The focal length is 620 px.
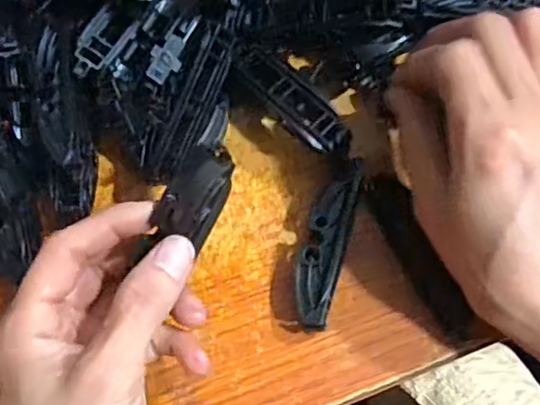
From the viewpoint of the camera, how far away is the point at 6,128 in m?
0.289

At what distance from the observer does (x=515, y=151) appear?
20.5cm

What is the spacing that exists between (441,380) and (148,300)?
36.3 centimetres

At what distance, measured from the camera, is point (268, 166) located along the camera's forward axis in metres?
0.304

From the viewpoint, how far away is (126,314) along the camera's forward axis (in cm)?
20.8

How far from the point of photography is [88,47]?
0.939 ft

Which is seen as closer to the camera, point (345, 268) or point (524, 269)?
point (524, 269)

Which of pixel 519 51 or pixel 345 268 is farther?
pixel 345 268

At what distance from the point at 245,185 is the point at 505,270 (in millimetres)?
132

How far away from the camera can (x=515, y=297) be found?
220mm

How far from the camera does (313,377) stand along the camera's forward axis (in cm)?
27.1

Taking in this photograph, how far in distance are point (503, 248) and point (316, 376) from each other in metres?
0.103

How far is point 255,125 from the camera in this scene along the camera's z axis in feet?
1.024

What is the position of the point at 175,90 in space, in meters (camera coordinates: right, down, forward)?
(-0.042, -0.050, 0.277)

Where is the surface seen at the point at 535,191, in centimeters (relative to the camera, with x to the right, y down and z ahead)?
(9.0, -0.4, 20.8)

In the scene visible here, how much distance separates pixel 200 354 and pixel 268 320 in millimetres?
48

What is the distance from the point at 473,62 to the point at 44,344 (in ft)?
0.595

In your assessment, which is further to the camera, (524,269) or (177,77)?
(177,77)

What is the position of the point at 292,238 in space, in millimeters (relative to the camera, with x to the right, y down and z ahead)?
(11, 17, 292)

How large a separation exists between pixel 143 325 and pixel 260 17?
16.3cm

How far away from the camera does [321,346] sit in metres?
0.274
